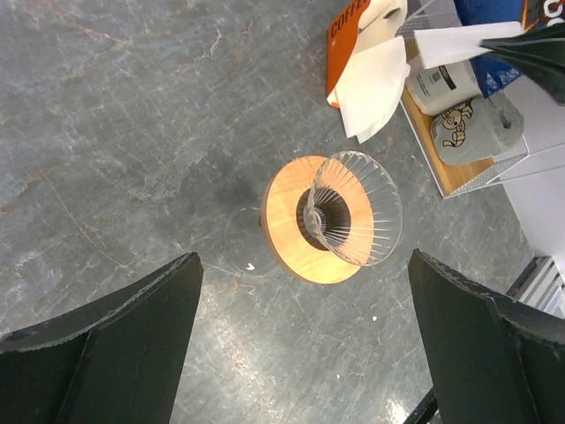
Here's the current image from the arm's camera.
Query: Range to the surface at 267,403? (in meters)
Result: The estimated depth of the surface at 267,403 from the camera is 0.443m.
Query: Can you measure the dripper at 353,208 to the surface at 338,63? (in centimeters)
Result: Straight-line distance, the dripper at 353,208 to the surface at 338,63: 28.1cm.
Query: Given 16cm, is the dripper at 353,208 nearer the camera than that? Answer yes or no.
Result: No
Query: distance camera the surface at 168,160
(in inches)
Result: The distance from the camera to the surface at 168,160 is 17.4in.
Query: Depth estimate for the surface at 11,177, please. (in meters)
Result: From the lens, the surface at 11,177 is about 0.368m away.
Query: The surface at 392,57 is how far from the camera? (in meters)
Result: Along the camera's viewing axis, the surface at 392,57 is 0.530m out.
